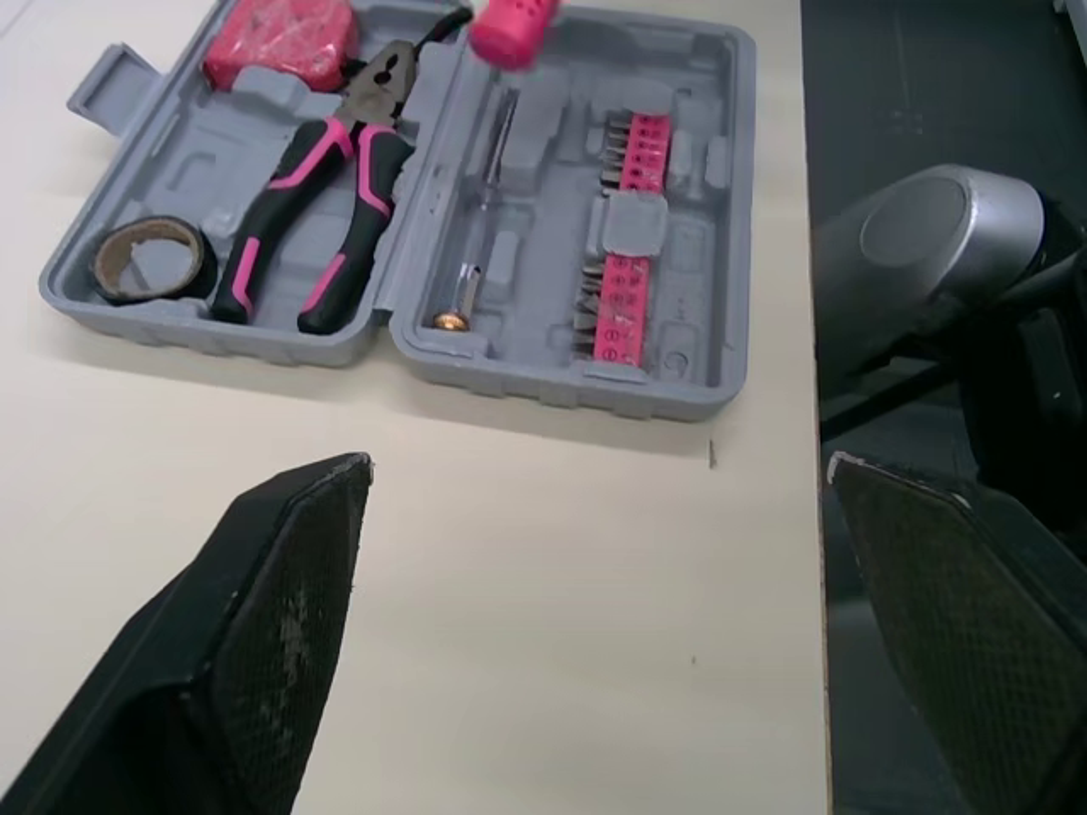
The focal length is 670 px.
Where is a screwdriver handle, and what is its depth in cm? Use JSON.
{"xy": [382, 151], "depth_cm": 26.0}
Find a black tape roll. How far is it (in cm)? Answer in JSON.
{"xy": [111, 258], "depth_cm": 24.0}
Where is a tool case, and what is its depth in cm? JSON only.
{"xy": [201, 148], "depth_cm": 27.8}
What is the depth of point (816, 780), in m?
0.184
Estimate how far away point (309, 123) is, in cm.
26.7
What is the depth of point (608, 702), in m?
0.192
